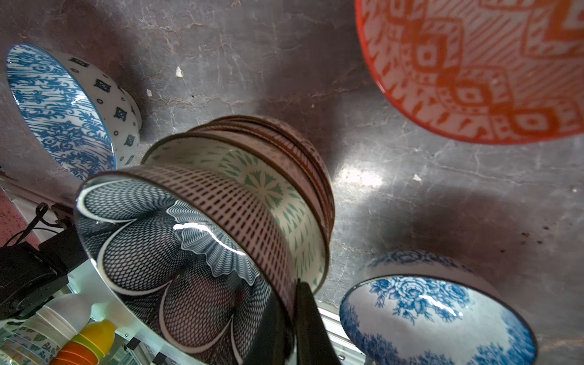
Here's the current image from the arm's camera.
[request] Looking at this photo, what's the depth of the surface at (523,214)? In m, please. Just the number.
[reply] 0.144
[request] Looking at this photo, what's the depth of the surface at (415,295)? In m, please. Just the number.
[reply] 0.194
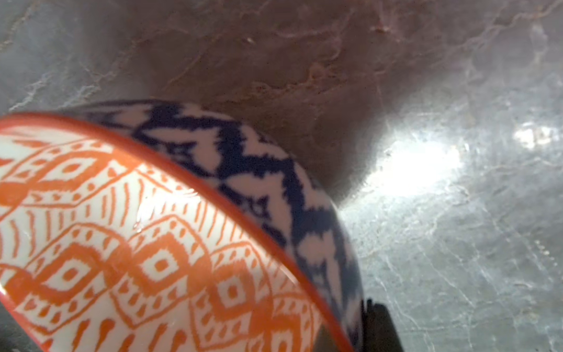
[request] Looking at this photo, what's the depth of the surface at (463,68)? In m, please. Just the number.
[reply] 0.102
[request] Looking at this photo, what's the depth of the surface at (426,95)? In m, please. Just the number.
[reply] 0.111
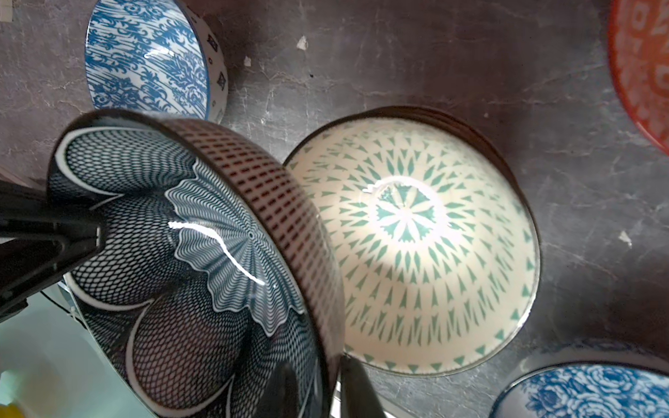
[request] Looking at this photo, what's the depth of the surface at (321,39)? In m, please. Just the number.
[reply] 0.227
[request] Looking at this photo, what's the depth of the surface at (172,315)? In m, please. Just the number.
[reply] 0.149
